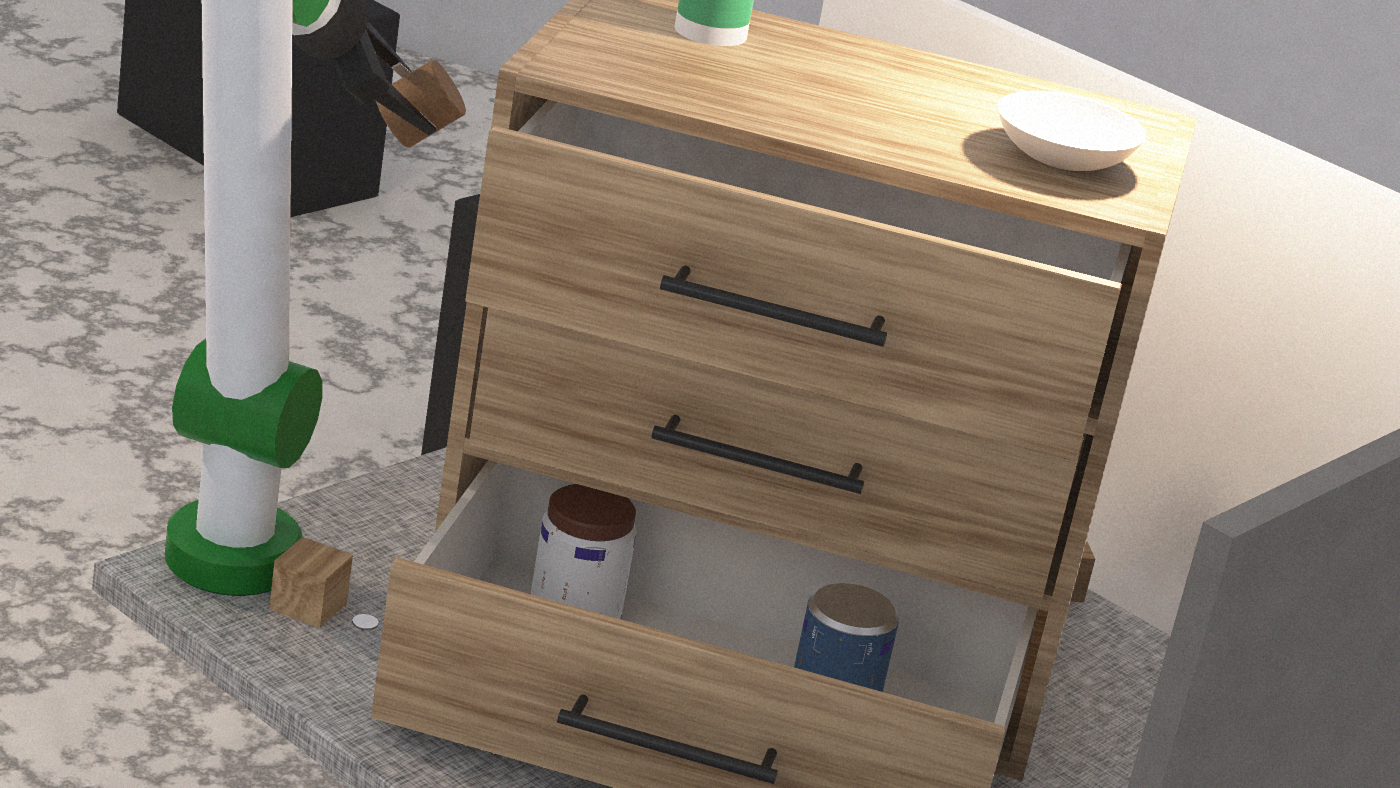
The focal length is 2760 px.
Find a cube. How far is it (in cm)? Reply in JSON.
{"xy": [310, 582], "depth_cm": 225.9}
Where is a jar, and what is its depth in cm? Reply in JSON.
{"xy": [586, 549], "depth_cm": 224.4}
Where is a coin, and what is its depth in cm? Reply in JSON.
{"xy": [365, 622], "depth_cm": 228.8}
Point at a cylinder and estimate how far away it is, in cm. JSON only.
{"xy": [427, 99], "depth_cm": 242.3}
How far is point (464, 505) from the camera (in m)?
2.23
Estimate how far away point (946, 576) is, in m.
2.18
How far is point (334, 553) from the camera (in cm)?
229.0
